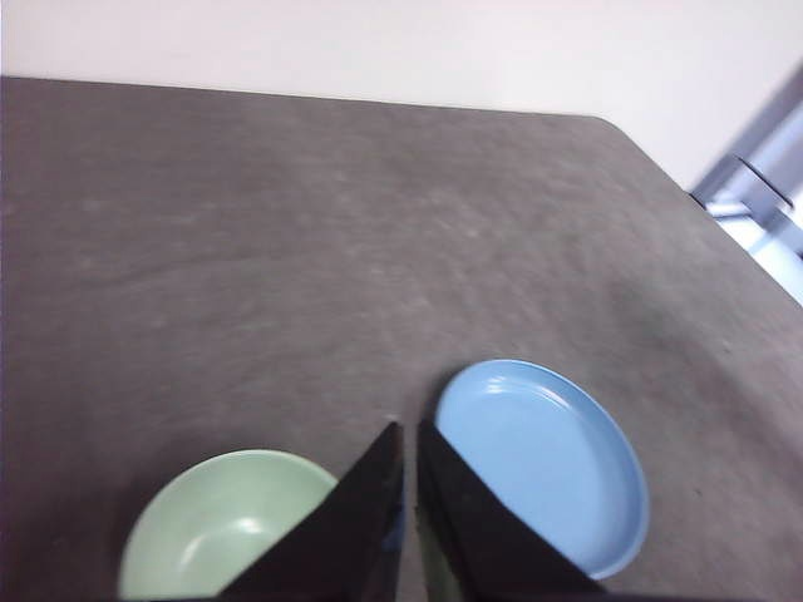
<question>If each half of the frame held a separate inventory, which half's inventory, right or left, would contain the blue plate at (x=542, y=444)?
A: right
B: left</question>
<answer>A</answer>
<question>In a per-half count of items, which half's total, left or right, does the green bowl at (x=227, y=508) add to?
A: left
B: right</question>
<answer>A</answer>
